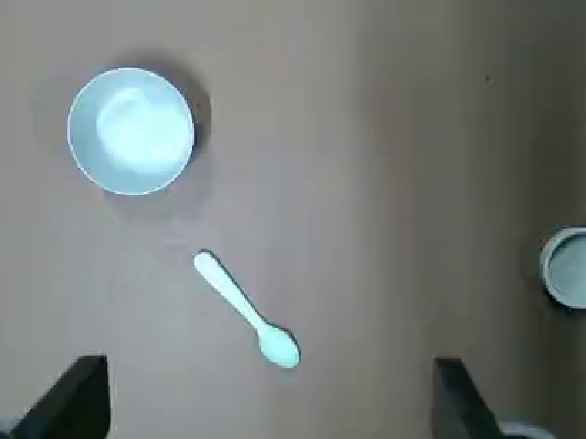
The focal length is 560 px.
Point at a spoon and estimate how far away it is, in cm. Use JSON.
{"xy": [247, 312], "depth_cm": 58.8}
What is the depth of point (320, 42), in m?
0.557
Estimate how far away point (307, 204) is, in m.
0.578
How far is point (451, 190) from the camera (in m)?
0.576
